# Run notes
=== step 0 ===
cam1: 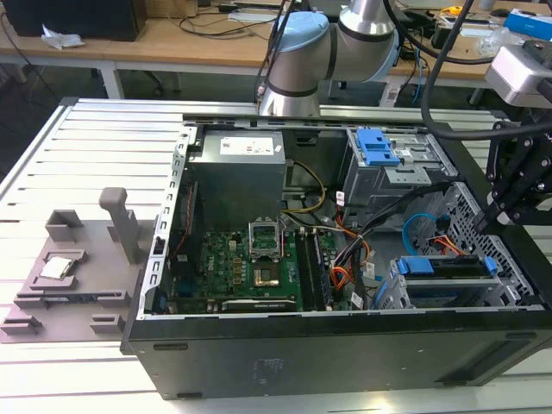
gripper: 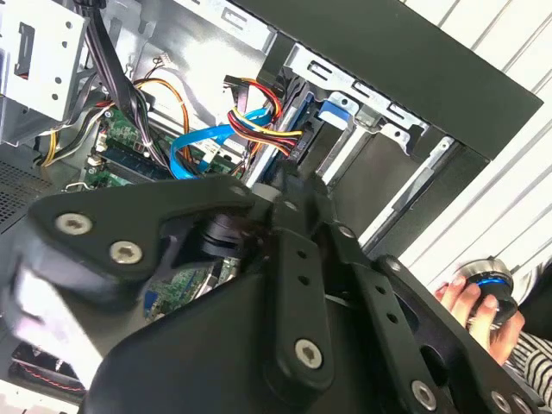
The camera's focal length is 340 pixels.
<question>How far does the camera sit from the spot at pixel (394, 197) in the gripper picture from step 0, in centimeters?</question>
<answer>roughly 20.6 cm</answer>
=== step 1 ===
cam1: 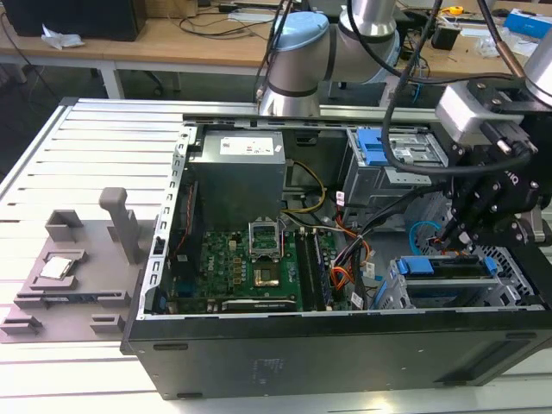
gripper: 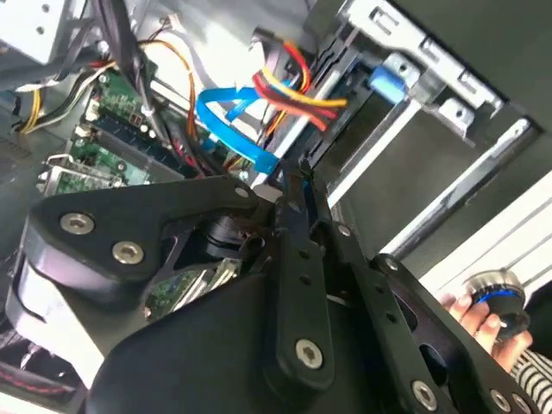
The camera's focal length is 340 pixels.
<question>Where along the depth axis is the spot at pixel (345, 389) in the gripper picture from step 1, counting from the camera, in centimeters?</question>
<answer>roughly 6.7 cm</answer>
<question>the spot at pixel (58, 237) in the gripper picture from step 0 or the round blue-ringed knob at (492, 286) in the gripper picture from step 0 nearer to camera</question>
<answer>the spot at pixel (58, 237) in the gripper picture from step 0</answer>
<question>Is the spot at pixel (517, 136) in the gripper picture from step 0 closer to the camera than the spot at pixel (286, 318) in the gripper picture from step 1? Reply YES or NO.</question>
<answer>NO</answer>
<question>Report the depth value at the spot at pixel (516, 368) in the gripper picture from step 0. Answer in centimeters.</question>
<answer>roughly 71.1 cm</answer>
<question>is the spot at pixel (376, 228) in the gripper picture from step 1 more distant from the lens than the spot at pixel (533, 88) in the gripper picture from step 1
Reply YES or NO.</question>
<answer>YES</answer>
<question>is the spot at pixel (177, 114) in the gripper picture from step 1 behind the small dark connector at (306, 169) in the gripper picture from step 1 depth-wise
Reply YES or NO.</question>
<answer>YES</answer>
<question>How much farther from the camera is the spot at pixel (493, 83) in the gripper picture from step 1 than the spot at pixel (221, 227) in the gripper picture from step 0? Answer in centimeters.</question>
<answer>3.1 cm</answer>
